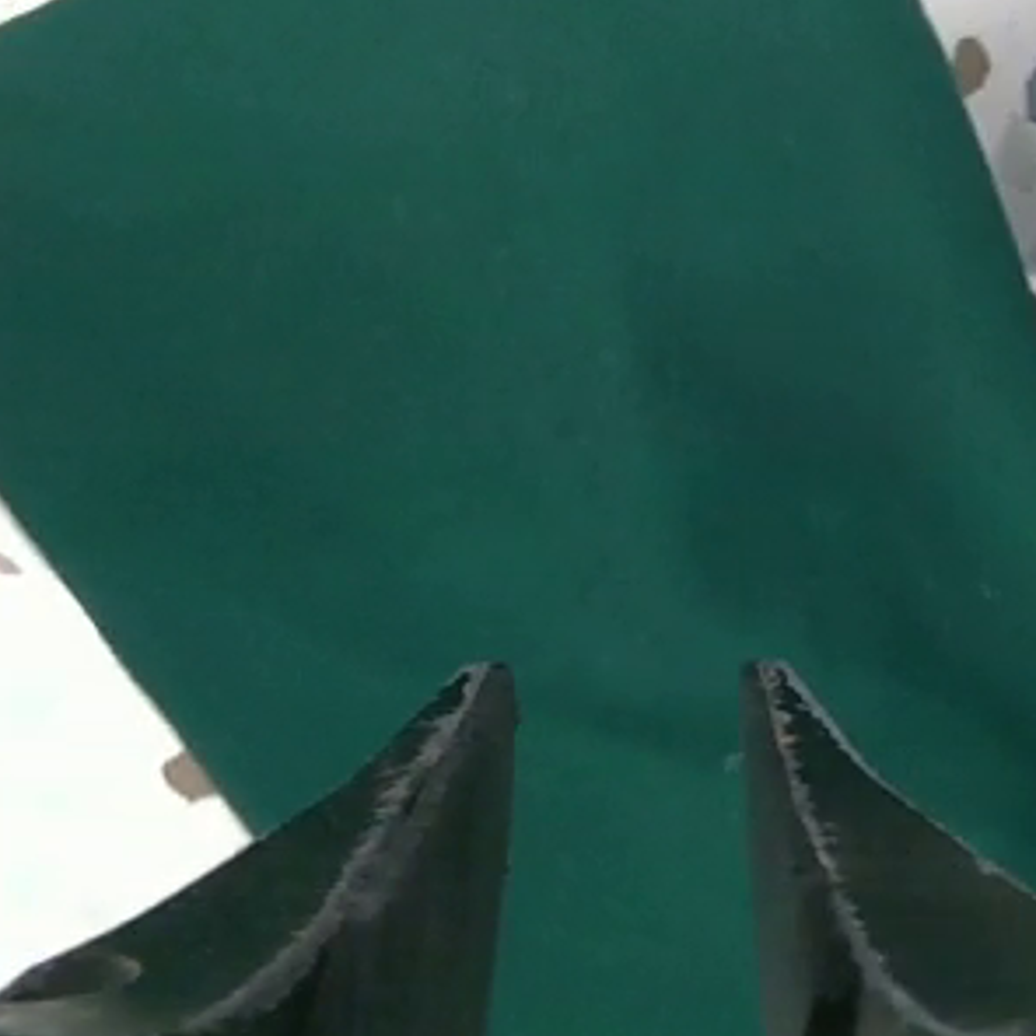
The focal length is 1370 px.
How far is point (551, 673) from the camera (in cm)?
28.3
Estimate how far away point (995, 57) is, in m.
0.295
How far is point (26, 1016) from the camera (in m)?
0.059
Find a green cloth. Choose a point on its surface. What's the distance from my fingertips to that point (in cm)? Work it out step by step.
Where the fingertips would meet: pixel (629, 681), depth ≈ 14.8 cm
Green cloth: pixel (467, 260), depth ≈ 25.6 cm
Ahead = object depth − fingertip depth = 25.6 − 14.8 = 10.8 cm
Right of the fingertips ≈ -3.6 cm
Down from the fingertips ≈ -6.1 cm
Straight-line distance = √(ahead² + right² + down²) = √(10.8² + (-3.6)² + (-6.1)²) = 12.9 cm
